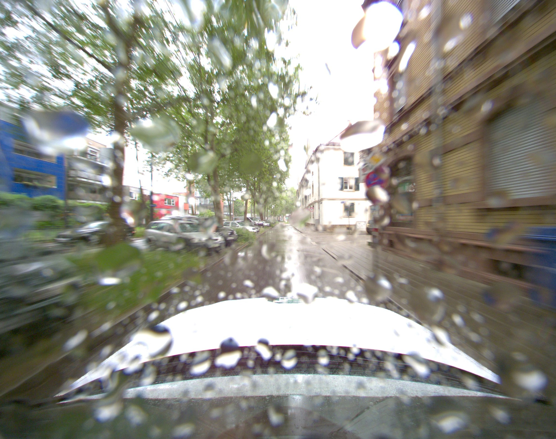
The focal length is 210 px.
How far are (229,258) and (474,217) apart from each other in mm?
7515

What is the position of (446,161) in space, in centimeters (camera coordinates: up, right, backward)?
(150, 441, -558)

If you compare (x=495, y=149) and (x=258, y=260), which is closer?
(x=495, y=149)

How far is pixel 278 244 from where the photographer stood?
41.6ft

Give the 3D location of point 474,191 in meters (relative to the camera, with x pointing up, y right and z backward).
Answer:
(0.61, 4.41, -4.78)

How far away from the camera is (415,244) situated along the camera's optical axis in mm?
6798

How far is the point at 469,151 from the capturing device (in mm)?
4929

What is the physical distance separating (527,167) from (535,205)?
0.81 m

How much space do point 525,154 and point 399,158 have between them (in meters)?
2.18

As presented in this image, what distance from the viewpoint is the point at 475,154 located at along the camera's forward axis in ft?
15.6

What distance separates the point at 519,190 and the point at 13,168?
34.4 metres

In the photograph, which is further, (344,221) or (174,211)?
(174,211)

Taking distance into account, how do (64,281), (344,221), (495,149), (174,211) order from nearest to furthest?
(64,281)
(495,149)
(344,221)
(174,211)

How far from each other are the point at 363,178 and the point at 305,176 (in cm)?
3499

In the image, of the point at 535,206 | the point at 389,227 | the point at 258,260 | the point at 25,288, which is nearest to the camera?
the point at 25,288

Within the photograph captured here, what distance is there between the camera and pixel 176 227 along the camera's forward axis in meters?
8.95

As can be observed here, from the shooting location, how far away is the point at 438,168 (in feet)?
18.8

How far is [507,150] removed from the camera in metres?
4.23

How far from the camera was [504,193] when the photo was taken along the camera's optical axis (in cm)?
432

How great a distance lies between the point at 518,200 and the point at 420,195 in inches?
110

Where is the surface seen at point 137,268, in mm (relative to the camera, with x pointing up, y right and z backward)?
(-1207, -3524, -5092)

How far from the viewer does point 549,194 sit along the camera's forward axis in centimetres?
345

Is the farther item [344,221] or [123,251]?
[344,221]
